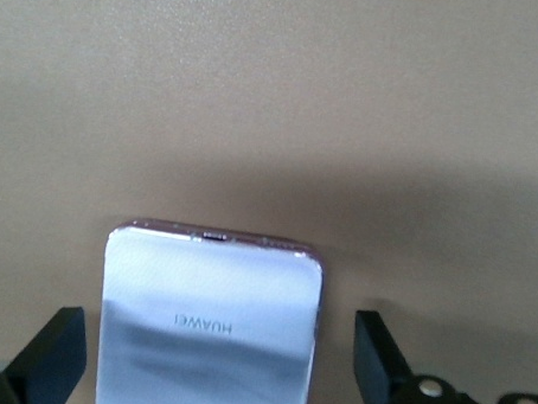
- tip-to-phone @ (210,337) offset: 0.2 inches to the left; 0.0 inches down; 0.3 inches back
